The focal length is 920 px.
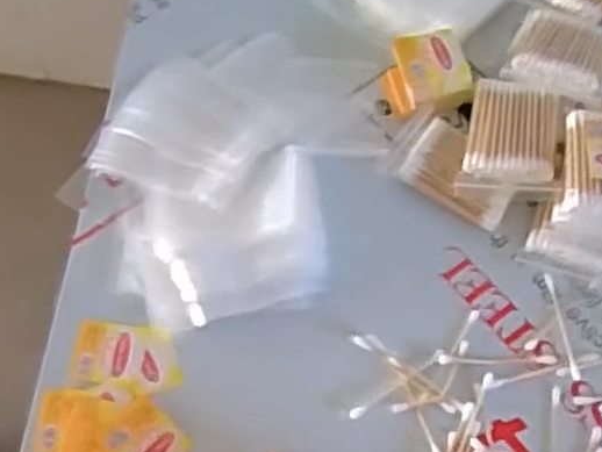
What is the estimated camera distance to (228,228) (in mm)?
579

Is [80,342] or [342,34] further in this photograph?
[342,34]

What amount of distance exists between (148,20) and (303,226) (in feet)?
0.689

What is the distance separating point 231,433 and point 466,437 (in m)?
0.137

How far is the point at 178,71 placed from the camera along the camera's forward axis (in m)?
0.645

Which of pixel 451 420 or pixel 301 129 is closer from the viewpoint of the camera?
pixel 451 420

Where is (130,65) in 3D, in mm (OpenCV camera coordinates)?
(-122, -115, 651)

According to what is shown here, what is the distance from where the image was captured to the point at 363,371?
556 mm

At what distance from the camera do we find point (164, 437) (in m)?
0.537

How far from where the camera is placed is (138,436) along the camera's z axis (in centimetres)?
53.5

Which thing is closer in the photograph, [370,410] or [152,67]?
[370,410]

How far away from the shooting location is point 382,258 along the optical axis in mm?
580

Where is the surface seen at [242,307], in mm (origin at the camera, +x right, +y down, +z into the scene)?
(-37, 50, 569)

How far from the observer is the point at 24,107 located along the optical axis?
44.65 inches

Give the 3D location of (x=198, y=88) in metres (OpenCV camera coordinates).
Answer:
(-0.072, -0.095, 0.634)

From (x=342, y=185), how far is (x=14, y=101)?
67.8cm

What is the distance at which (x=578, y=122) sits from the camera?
0.583 metres

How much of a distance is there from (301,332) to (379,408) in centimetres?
6.5

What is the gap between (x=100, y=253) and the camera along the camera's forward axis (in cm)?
58.6

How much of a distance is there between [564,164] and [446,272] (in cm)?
10.0

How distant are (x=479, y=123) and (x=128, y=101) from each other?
23.9 centimetres
